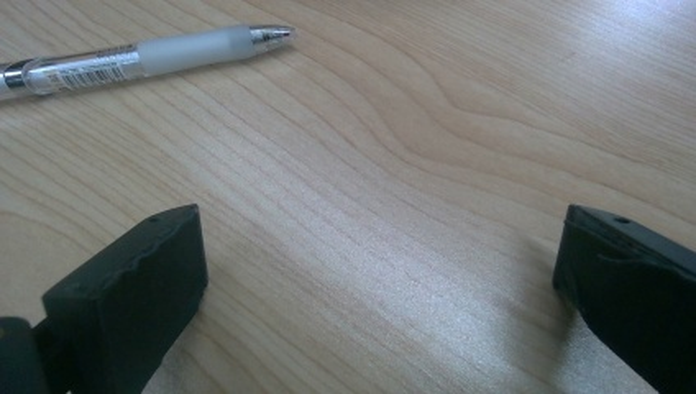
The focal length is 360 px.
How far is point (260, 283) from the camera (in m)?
0.097
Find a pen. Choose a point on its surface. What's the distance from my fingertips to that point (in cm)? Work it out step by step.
Where the fingertips would meet: at (375, 217), depth ≈ 11.2 cm
Pen: at (41, 76), depth ≈ 11.8 cm
Forward = object depth - fingertip depth = 11.8 - 11.2 = 0.6 cm
Right of the fingertips ≈ -11.1 cm
Down from the fingertips ≈ -4.7 cm
Distance = √(forward² + right² + down²) = √(0.6² + (-11.1)² + (-4.7)²) = 12.1 cm
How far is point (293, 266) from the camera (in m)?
0.098
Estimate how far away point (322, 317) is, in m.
0.092
